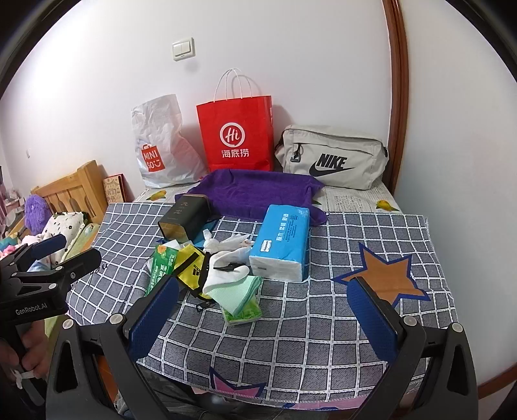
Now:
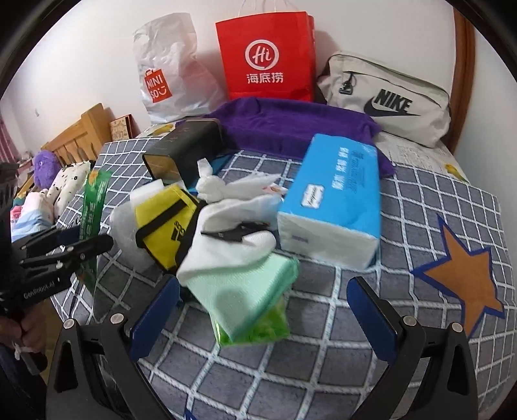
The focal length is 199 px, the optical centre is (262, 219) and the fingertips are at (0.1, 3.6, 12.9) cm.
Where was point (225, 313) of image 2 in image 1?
[228, 304]
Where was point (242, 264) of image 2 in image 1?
[234, 281]
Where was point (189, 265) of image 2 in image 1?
[208, 283]
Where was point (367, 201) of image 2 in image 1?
[294, 245]
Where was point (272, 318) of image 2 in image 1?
[252, 307]
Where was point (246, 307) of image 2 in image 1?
[238, 300]
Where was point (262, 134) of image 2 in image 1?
[236, 206]
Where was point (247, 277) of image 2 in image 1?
[237, 287]
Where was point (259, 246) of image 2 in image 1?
[242, 272]
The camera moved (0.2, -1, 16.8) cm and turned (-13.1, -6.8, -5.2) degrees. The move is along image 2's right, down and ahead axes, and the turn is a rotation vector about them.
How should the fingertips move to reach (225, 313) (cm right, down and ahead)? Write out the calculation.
Match in image 1: (228, 304)
Lens distortion: small
With the camera's turn undone = (228, 304) rotated by (13.1, 6.8, 5.2) degrees = (248, 251)
Parallax in y = 251 − 313 = -62 px
Pixels from centre = 251 − 219 = 32 px
Depth = (focal length × move down − pixels from centre × move ahead) ÷ parallax = (199 × (-1) − 32 × 16.8) ÷ (-62) = (-199 − 537.6) ÷ (-62) = -736.6 ÷ (-62) = 11.9 cm
Right of the camera ≈ -2.4 cm
Down from the camera ≈ 6.1 cm
Offset = (right, down, depth) − fingertips = (-2.4, 6.1, 11.9) − (0.1, 3.6, 12.9) = (-2.5, 2.5, -1.0) cm
Is that point where the fingertips would close? no
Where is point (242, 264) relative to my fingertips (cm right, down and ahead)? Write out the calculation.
Match in image 1: (234, 281)
Lens distortion: small
With the camera's turn undone = (234, 281) rotated by (13.1, 6.8, 5.2) degrees = (255, 232)
Parallax in y = 232 − 264 = -32 px
Pixels from centre = 232 − 219 = 13 px
Depth = (focal length × move down − pixels from centre × move ahead) ÷ parallax = (199 × (-1) − 13 × 16.8) ÷ (-32) = (-199 − 218.4) ÷ (-32) = -417.4 ÷ (-32) = 13.0 cm
Right of the camera = (x − centre x) × depth ÷ focal length = (242 − 262) × 13.0 ÷ 199 = -1.3 cm
Down from the camera = (y − centre y) × depth ÷ focal length = (264 − 219) × 13.0 ÷ 199 = 2.9 cm
Offset = (right, down, depth) − fingertips = (-1.3, 2.9, 13.0) − (0.1, 3.6, 12.9) = (-1.4, -0.7, 0.1) cm
Is that point where the fingertips would close? yes
